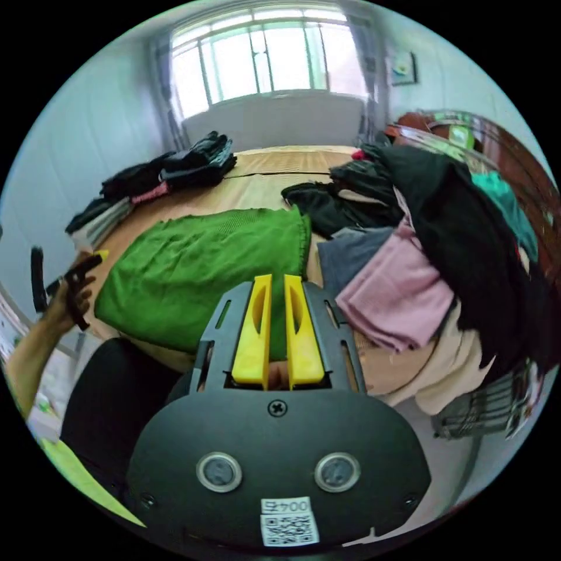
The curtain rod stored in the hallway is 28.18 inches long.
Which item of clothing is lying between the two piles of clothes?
The green knitted garment lies between the two piles.
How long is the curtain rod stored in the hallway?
28.18 inches
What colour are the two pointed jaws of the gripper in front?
Yellow
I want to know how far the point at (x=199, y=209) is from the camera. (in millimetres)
543
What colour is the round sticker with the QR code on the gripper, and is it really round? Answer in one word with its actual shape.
Rectangular
